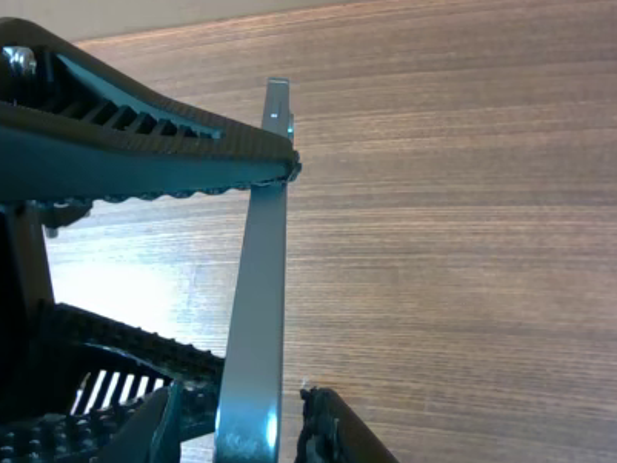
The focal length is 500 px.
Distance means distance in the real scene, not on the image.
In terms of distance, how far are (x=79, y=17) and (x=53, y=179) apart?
0.560 meters

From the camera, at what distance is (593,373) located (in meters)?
0.359

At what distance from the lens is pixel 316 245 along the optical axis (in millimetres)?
424

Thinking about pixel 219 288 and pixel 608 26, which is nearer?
pixel 219 288

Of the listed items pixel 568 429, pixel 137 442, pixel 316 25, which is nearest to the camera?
pixel 137 442

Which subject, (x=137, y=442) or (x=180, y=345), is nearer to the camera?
(x=137, y=442)

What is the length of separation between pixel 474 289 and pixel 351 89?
21.3 centimetres

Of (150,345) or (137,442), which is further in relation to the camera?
(150,345)

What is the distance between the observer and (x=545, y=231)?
40.0cm

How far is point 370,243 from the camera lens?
41.7 cm

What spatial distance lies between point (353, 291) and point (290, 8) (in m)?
0.315

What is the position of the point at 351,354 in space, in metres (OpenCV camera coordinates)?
(0.031, 0.093, 0.386)

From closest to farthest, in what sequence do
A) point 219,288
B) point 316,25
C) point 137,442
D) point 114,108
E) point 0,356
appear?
point 137,442, point 114,108, point 0,356, point 219,288, point 316,25

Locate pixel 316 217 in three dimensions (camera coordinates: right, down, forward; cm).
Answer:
(0.5, -1.2, 43.4)

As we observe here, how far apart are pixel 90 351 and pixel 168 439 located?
0.089 metres

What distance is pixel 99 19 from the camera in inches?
21.45

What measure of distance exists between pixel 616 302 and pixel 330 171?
0.232m

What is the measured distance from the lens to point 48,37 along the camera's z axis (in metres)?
0.113

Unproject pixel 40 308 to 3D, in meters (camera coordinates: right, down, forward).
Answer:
(-0.087, 0.025, 0.152)

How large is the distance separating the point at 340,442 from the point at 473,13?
0.499 m

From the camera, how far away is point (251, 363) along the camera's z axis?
84 mm

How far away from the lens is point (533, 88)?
0.447 m

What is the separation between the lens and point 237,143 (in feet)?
0.350
